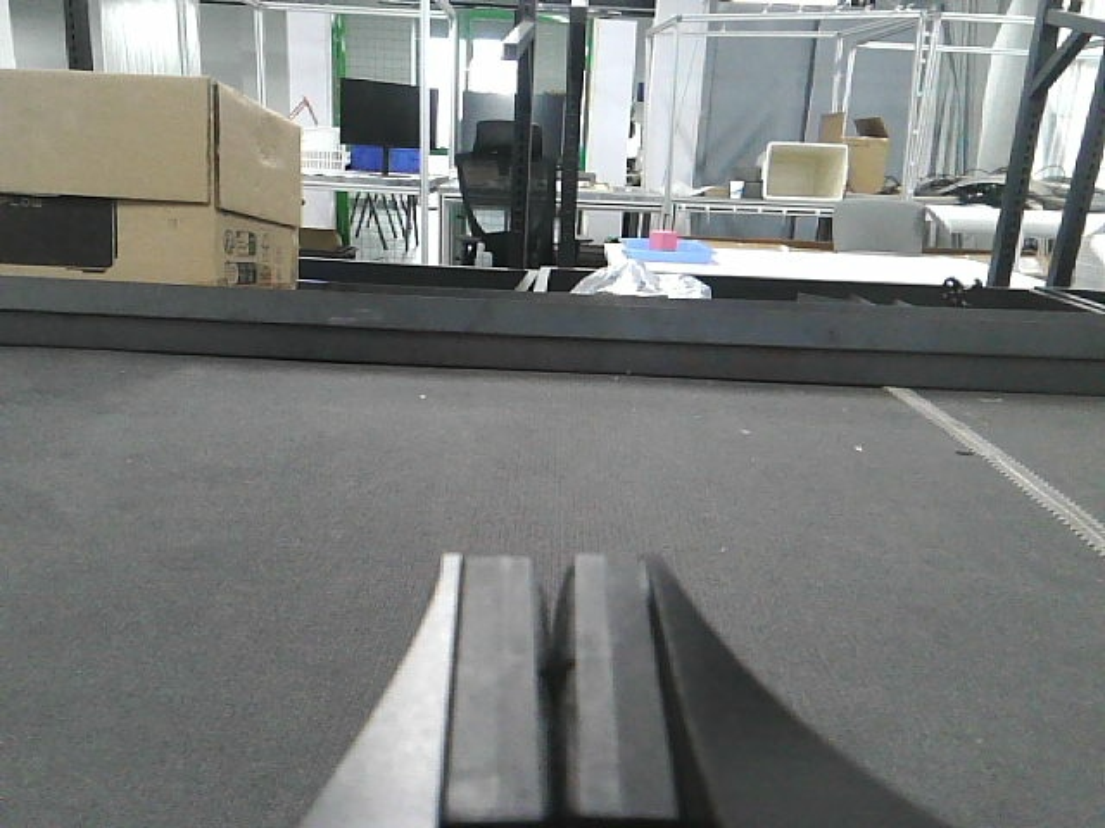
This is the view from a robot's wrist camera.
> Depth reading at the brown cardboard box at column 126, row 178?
894 mm
